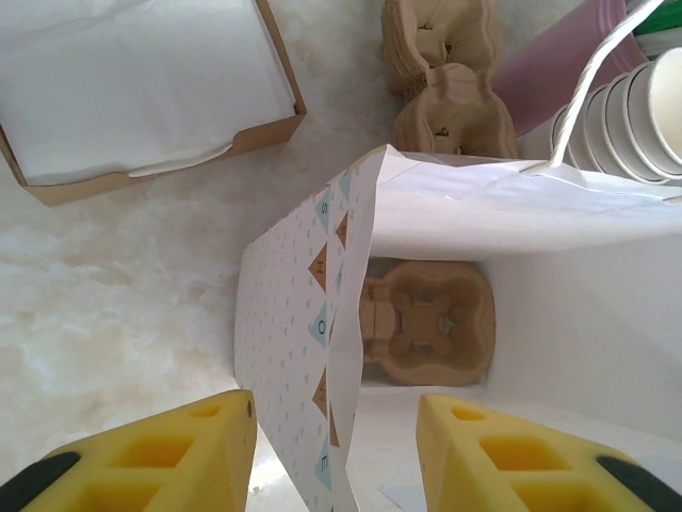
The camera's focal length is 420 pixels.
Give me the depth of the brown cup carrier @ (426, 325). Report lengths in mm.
Depth: 389 millimetres.
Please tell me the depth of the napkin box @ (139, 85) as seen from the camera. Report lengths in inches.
About 11.9 inches.
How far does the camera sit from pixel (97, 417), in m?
Around 0.313 metres.
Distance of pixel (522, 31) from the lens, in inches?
It's about 19.8 inches away.
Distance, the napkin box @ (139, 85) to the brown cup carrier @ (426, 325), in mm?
308 millimetres
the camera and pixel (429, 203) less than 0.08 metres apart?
No.
